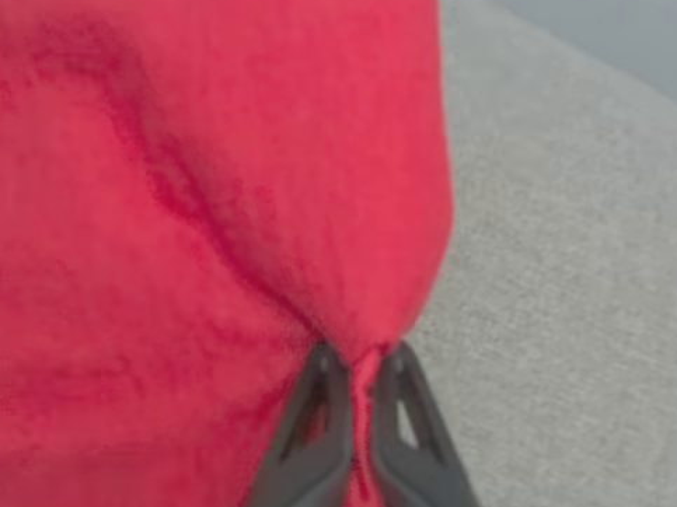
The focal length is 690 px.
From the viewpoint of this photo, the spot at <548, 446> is 19.6 cm away.
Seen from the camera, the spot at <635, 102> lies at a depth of 29.1 cm.
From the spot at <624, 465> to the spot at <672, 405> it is 3.1 cm.
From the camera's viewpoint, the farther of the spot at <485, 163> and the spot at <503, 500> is the spot at <485, 163>.
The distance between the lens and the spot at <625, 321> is 22.6 cm.
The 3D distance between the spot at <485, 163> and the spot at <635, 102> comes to 9.4 cm.
